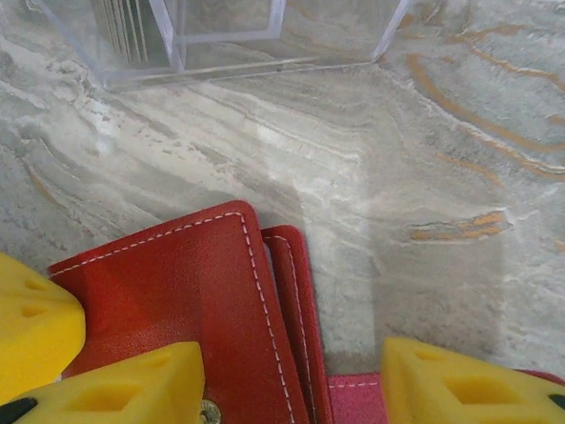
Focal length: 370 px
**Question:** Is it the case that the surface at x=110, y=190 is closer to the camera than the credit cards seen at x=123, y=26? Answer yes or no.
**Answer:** No.

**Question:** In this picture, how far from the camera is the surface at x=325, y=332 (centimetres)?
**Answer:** 10.1 cm from the camera.

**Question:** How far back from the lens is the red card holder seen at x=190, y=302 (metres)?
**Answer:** Depth: 0.101 m.

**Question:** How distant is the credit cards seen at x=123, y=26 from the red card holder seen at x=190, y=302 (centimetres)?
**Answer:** The distance is about 7.7 cm.

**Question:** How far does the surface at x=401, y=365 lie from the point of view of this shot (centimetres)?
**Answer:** Roughly 7.7 cm.

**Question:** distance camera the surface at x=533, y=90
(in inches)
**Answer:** It's about 3.7 in away.

